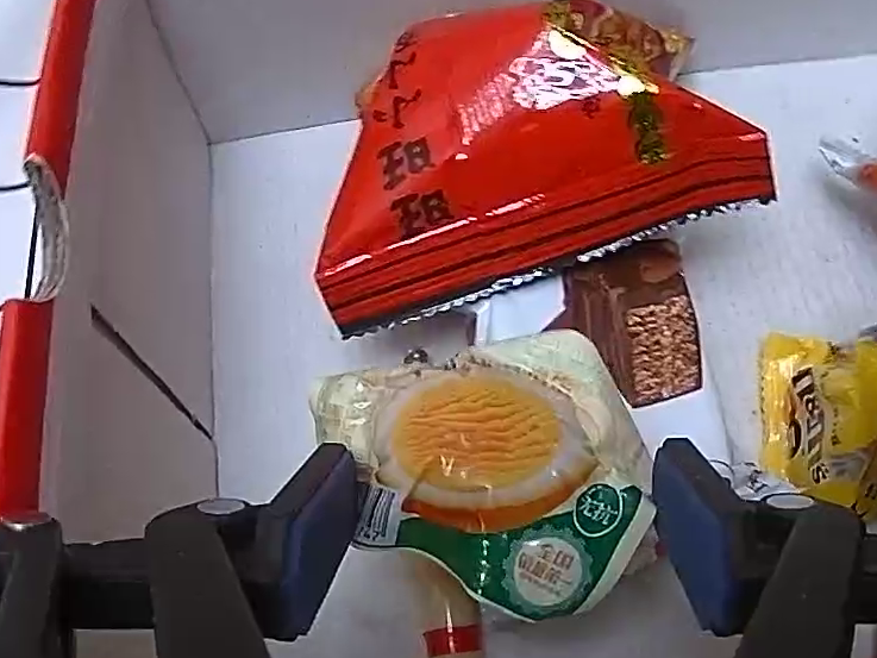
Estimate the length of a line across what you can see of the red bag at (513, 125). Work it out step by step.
True span ≈ 6.3 cm
Edge pixels: (476, 11), (560, 266)
Apparent span = sqrt((560 - 476)^2 + (266 - 11)^2) = 268 px
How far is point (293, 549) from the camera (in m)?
0.101
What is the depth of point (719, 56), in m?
0.268
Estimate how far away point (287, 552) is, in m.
0.099
